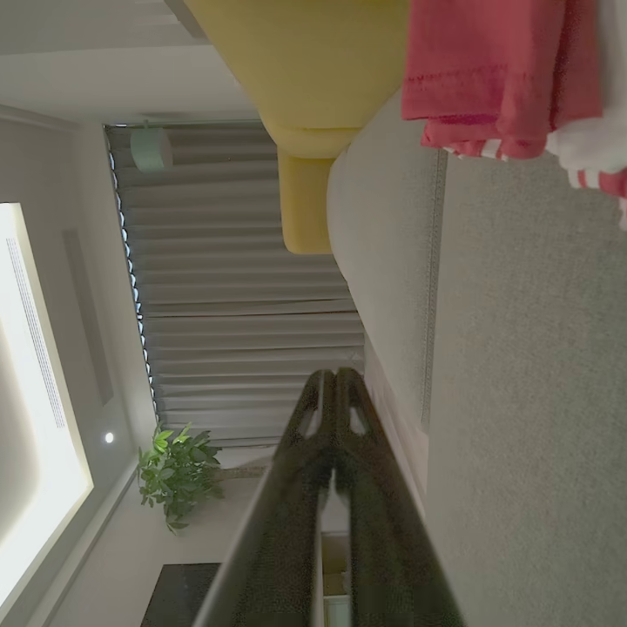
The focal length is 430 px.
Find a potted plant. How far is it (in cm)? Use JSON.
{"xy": [177, 467], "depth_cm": 330.5}
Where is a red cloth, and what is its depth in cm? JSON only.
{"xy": [525, 68], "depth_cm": 12.4}
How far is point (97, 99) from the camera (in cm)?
231.5
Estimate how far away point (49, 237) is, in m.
2.954
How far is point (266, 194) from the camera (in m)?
3.418
